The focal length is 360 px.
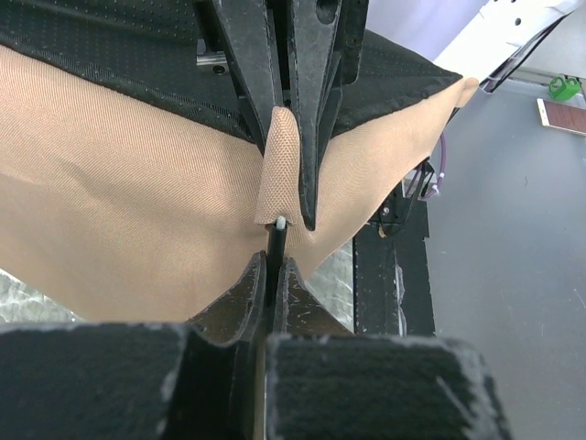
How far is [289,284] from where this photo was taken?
109 millimetres

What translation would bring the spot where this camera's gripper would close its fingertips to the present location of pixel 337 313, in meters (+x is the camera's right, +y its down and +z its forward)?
(0.069, 0.109, 0.348)

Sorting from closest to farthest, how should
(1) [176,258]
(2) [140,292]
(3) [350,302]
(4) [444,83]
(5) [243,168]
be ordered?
(5) [243,168]
(1) [176,258]
(2) [140,292]
(4) [444,83]
(3) [350,302]

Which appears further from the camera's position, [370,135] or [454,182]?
[454,182]

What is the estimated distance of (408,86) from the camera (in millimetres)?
322

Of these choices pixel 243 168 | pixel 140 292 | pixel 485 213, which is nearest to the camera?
pixel 243 168

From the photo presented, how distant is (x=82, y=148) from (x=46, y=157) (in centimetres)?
2.1

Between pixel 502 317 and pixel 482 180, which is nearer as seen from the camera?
pixel 502 317

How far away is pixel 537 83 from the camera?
77.6cm

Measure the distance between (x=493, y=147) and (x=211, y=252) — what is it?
668 millimetres

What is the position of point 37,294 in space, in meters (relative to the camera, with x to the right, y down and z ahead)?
(-0.319, 0.091, 0.444)

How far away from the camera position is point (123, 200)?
0.618ft

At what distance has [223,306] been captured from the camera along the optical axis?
0.092 metres

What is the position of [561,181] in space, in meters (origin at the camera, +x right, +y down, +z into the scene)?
(0.511, -0.078, 0.671)

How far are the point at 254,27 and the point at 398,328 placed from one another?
1.537 ft

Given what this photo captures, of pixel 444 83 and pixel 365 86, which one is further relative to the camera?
pixel 444 83

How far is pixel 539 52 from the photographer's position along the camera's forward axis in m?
0.761

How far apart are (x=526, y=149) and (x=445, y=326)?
41.1 cm

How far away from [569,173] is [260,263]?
2.569 feet

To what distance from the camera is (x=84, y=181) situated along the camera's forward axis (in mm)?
187

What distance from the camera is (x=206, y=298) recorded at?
20.7cm

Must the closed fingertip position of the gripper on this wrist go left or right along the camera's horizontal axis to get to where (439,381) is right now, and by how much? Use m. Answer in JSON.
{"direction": "right", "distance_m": 0.019}

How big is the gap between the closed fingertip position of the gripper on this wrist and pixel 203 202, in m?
0.052

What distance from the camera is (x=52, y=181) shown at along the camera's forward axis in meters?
0.189

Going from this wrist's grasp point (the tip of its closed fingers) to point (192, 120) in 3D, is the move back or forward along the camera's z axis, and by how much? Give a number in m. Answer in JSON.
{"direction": "forward", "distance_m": 0.030}

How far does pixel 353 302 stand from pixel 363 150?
0.335 metres

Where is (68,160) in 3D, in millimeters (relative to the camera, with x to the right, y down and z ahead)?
(-115, -32, 183)
